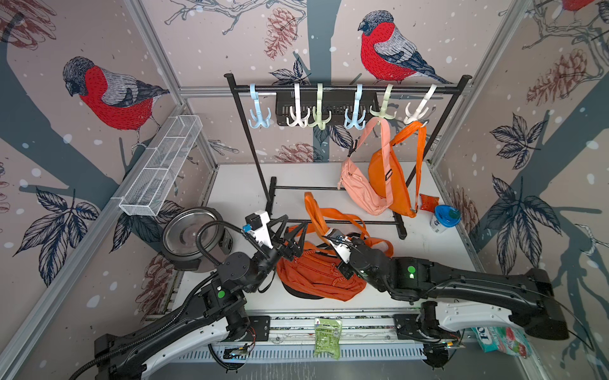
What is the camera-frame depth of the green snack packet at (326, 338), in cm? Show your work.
Real size ≈ 8.0 cm
Opposite edges: (314, 338), (339, 339)
Size in pixels = √((339 - 314)² + (339 - 338)²) = 25 px
Focal length ≈ 230 px
Depth = focal length × real size / size in pixels = 230 × 8.0 / 25 = 73.6 cm
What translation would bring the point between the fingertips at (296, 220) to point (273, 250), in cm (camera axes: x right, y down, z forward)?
-5.2, 6.2, -6.7
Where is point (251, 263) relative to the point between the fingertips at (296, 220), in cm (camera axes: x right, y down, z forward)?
-8.6, 6.8, -14.5
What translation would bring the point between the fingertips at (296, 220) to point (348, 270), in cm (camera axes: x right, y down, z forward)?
13.9, 13.1, -1.8
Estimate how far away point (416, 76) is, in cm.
93.1
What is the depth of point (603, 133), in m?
0.504
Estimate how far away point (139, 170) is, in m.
0.716
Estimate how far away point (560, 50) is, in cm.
59.4
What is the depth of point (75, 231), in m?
0.558
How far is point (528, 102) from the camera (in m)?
0.684
